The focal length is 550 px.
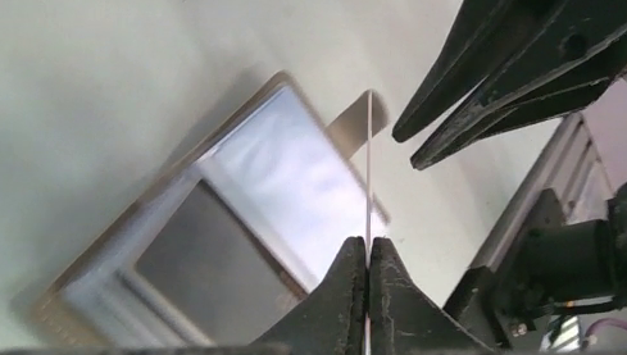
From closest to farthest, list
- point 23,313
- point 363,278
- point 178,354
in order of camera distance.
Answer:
point 178,354 < point 363,278 < point 23,313

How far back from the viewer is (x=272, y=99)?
0.895ft

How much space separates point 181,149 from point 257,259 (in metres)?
0.059

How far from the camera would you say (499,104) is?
0.610 feet

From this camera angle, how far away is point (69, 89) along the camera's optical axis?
220mm

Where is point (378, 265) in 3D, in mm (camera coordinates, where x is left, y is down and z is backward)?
(-14, 19, -116)

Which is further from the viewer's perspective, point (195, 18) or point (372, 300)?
point (195, 18)

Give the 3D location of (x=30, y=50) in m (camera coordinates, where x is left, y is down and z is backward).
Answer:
(0.103, -0.046, -0.214)

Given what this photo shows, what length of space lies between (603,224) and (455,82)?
0.288m

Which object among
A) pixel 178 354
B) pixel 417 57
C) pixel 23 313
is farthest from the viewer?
pixel 417 57

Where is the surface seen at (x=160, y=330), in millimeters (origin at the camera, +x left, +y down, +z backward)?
(52, 53, -197)

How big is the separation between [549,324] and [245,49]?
335mm

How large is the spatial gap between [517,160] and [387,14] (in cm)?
19.9

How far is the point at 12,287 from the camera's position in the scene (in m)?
0.188

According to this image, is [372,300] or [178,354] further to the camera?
[372,300]

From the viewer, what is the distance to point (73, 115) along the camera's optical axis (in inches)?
8.58

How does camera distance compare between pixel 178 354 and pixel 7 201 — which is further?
pixel 7 201

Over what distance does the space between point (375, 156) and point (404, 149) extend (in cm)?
3.5

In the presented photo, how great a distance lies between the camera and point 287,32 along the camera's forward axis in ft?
1.044

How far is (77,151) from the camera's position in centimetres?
21.5

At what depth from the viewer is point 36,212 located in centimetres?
20.0

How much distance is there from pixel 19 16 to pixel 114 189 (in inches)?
2.81

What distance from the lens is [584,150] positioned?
0.653 m
